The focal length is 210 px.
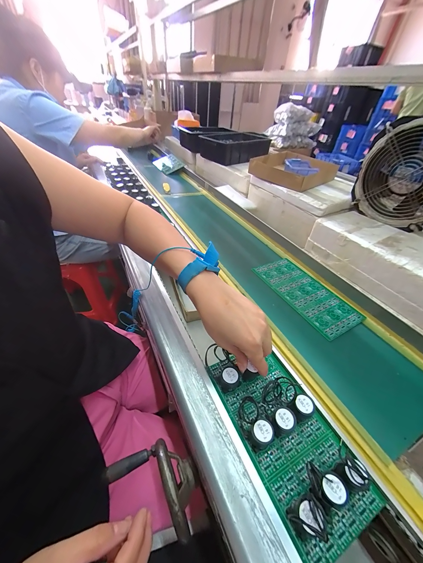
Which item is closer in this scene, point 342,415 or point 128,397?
point 342,415

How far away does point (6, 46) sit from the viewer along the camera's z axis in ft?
2.22

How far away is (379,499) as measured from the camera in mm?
216

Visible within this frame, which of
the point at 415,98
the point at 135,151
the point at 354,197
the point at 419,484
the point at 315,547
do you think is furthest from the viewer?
the point at 415,98

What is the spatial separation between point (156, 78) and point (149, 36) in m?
0.27

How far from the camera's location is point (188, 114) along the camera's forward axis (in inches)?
53.71

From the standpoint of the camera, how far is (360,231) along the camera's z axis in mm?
519

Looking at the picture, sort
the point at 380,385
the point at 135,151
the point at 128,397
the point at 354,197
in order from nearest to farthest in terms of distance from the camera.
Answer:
1. the point at 380,385
2. the point at 128,397
3. the point at 354,197
4. the point at 135,151

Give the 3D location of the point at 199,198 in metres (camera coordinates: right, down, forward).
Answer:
(-0.043, -0.300, 0.775)

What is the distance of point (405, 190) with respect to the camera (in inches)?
19.37

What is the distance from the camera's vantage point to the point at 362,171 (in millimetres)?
555

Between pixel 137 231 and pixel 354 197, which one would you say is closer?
pixel 137 231

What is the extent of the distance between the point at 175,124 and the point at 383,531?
1.74m

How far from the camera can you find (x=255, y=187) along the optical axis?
767 millimetres

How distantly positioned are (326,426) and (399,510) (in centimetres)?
8.1

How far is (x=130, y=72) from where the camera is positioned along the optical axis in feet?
5.81

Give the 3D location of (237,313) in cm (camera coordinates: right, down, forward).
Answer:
(3.0, 3.6, 24.1)

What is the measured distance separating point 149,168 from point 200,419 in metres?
1.06

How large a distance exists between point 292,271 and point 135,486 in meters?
0.46

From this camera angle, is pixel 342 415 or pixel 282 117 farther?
pixel 282 117

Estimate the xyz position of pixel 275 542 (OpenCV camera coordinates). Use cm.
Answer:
(5.5, 22.5, 18.4)

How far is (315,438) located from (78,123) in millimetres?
1029

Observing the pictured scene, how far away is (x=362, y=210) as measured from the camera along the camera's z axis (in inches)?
23.08
